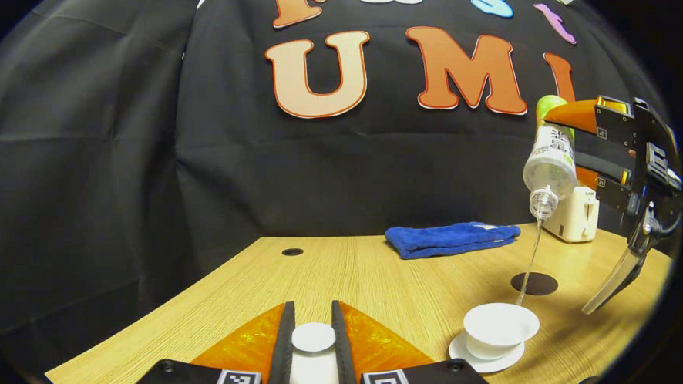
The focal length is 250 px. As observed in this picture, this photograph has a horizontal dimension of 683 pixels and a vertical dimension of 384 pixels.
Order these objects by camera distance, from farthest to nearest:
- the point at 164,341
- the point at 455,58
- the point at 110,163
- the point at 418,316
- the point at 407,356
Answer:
the point at 455,58, the point at 110,163, the point at 418,316, the point at 164,341, the point at 407,356

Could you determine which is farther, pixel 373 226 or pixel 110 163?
pixel 373 226

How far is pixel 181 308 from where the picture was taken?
0.292 meters

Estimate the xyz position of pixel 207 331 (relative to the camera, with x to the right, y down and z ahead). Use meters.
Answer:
(-0.175, 0.216, 0.247)

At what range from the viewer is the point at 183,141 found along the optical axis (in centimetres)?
64.8

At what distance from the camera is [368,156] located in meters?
0.718

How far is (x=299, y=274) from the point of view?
0.497 meters

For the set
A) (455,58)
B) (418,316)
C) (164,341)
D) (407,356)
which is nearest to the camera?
(407,356)

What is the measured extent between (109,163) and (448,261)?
0.830 meters

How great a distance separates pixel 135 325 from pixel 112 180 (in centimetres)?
37.2

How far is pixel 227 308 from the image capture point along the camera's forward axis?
1.060 ft

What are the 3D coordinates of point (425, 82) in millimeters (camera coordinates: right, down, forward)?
(261, -372, 651)

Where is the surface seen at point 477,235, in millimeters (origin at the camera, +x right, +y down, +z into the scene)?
(372, 127, 588)

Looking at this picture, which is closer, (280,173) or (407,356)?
(407,356)

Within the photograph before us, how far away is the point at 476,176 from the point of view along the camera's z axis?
68.6 cm

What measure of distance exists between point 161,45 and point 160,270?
0.778m

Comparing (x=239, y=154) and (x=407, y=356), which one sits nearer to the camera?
(x=407, y=356)

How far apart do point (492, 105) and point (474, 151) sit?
185mm

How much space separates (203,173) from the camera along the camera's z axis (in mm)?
695

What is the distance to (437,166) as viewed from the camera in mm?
697

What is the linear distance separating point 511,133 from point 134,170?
1.082 meters

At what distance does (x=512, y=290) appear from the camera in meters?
0.337

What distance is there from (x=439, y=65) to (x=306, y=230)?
2.428ft
